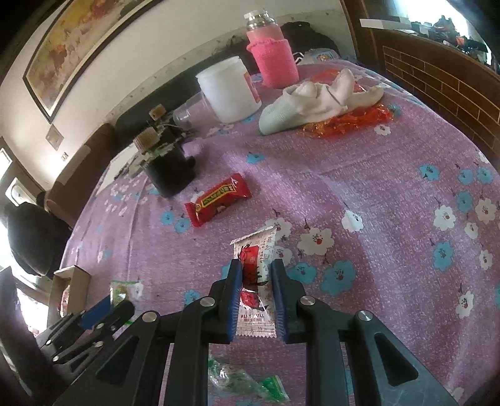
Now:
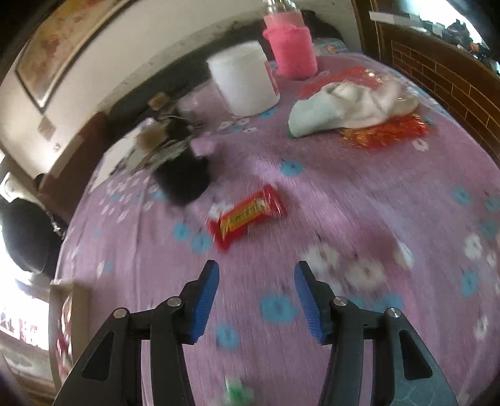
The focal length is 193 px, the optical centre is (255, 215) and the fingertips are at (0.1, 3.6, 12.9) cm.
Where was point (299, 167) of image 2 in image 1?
[262, 157]
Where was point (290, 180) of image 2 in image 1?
[253, 168]
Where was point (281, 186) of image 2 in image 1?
[248, 174]
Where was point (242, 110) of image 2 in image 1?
[227, 117]
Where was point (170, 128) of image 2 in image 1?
[165, 134]
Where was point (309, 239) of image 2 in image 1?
[267, 215]
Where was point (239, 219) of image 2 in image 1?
[209, 201]
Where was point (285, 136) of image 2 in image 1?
[256, 135]
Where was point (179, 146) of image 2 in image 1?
[169, 146]
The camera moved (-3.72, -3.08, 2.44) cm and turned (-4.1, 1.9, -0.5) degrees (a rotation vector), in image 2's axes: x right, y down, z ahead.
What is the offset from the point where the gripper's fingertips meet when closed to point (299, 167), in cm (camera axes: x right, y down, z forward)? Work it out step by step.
Same point in image 1: (262, 157)
Lens distortion: small
Without the rotation = (262, 157) rotated by (4.1, -1.9, 0.5) degrees = (256, 142)
Disparity in x = 256 - 299 = -43 px
Pixels from centre = 256 - 255 = 1 px
Depth = (focal length · move right - pixels from centre · move ahead) / disparity = (193 · (-3.72) - 1 · 2.44) / (-43) = (-717.96 - 2.44) / (-43) = -720.4 / (-43) = 16.8 cm
Right of the camera ≈ 4.0 cm
Down from the camera ≈ -4.3 cm
Offset = (right, down, depth) - fingertips = (4.0, -4.3, 16.8) - (0.1, 3.6, 12.9) = (3.9, -7.9, 3.9) cm
Is that point where the fingertips would close? no
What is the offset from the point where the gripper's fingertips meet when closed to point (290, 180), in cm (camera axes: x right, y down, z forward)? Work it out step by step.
Same point in image 1: (253, 168)
Lens distortion: small
Without the rotation = (253, 168) rotated by (4.1, -1.9, 0.5) degrees = (247, 153)
Disparity in x = 247 - 290 = -43 px
Pixels from centre = 247 - 255 = -8 px
Depth = (focal length · move right - pixels from centre · move ahead) / disparity = (193 · (-3.72) - (-8) · 2.44) / (-43) = (-717.96 - (-19.52)) / (-43) = -698.44 / (-43) = 16.2 cm
Right of the camera = (x - centre x) · depth / focal length = (290 - 255) · 16.2 / 193 = 2.9 cm
Down from the camera = (y - centre y) · depth / focal length = (180 - 215) · 16.2 / 193 = -2.9 cm
Offset = (right, down, depth) - fingertips = (2.9, -2.9, 16.2) - (0.1, 3.6, 12.9) = (2.8, -6.5, 3.3) cm
Is that point where the fingertips would close? no
